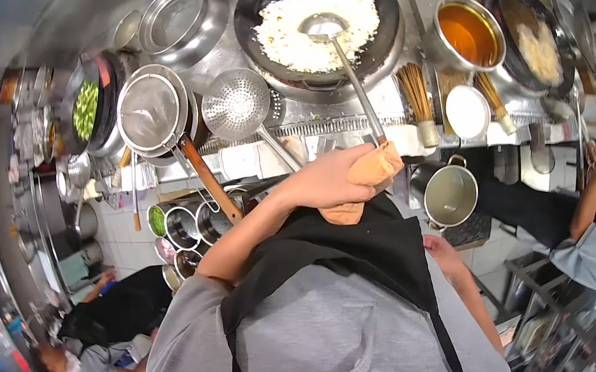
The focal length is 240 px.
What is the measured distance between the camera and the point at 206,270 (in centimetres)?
38.0

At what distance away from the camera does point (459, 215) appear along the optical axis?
835 millimetres

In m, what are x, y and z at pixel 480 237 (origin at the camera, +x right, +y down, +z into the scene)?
(1.399, 0.401, 1.429)

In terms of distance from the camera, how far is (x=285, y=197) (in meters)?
0.326

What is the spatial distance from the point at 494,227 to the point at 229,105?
1959 millimetres

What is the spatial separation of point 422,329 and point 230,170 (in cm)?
70.7

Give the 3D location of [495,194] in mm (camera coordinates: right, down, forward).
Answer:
(1452, 63, 1330)

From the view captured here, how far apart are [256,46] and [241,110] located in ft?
0.823

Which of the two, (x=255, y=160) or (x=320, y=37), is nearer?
(x=320, y=37)

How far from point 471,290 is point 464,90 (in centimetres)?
55.6

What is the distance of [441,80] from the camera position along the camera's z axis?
0.620 metres

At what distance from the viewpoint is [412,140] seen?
2.227ft

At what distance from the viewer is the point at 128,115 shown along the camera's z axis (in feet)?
2.203

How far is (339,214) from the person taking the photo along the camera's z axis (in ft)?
1.076

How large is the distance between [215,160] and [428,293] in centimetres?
76.5

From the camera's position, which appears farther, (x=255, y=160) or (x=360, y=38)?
(x=255, y=160)

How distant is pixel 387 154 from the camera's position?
0.984 feet

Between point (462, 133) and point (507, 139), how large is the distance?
23.7 cm

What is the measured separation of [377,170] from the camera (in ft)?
0.919

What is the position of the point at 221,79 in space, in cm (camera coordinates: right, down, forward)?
(-25.6, -35.2, 71.2)
